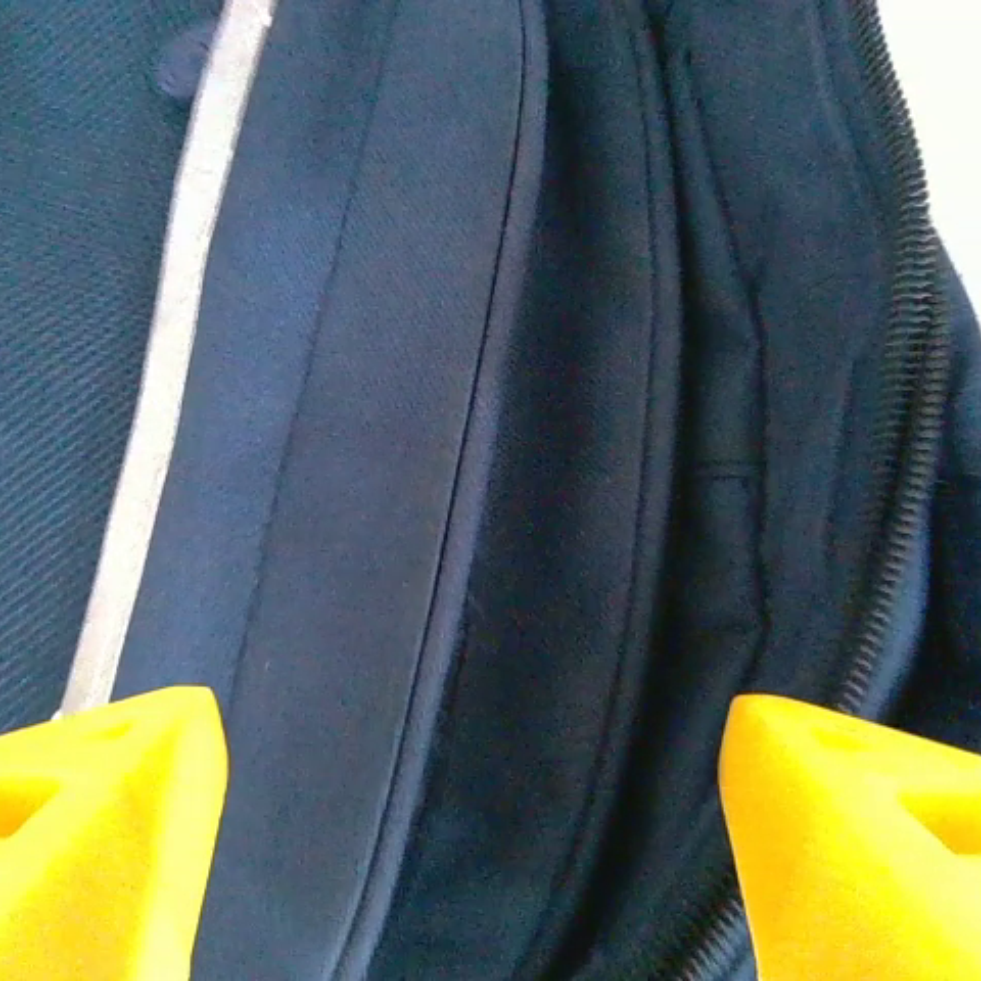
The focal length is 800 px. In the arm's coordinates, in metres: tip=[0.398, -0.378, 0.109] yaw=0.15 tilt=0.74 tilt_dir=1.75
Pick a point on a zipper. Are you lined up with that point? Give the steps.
Zipper: at (914, 393)
Spot straight below the gripper: (481, 717)
Offset right in the picture ≈ 0.057 m
Offset up in the picture ≈ 0.044 m
Picture right, in the arm's axes = (cos(yaw), sin(yaw)) = (cos(0.15), sin(0.15)) = (0.989, 0.149)
Picture up, in the arm's axes = (-sin(yaw), cos(yaw)) = (-0.149, 0.989)
Move = offset right × picture right + offset up × picture up = 0.057 × (0.989, 0.149) + 0.044 × (-0.149, 0.989) = (0.050, 0.052) m
Goal = tip + move = (0.398, -0.378) + (0.050, 0.052) = (0.448, -0.326) m
Length of the move = √(0.050² + 0.052²) = 0.072 m
Lined up (within 0.02 m)? 0.072 ≥ 0.02, so no
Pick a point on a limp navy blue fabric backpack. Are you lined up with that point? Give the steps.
Limp navy blue fabric backpack: at (534, 407)
Spot straight below the gripper: (481, 717)
Offset right in the picture ≈ 0.009 m
Offset up in the picture ≈ 0.051 m
Picture right, in the arm's axes = (cos(yaw), sin(yaw)) = (cos(0.15), sin(0.15)) = (0.989, 0.149)
Picture up, in the arm's axes = (-sin(yaw), cos(yaw)) = (-0.149, 0.989)
Move = offset right × picture right + offset up × picture up = 0.009 × (0.989, 0.149) + 0.051 × (-0.149, 0.989) = (0.001, 0.052) m
Goal = tip + move = (0.398, -0.378) + (0.001, 0.052) = (0.399, -0.326) m
Length of the move = √(0.001² + 0.052²) = 0.052 m
Lined up (within 0.02 m)? 0.052 ≥ 0.02, so no
